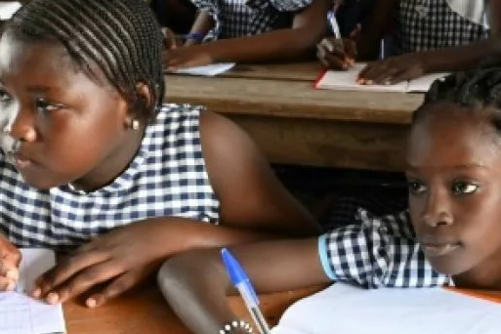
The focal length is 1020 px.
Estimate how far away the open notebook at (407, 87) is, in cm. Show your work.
Opposite edges: (320, 75), (439, 79)
True size ~ 23.4 cm
Size in pixels = sqrt((439 - 320)**2 + (79 - 75)**2) = 119 px
Depth = focal length * true size / size in pixels = 1020 * 23.4 / 119 = 200.6 cm
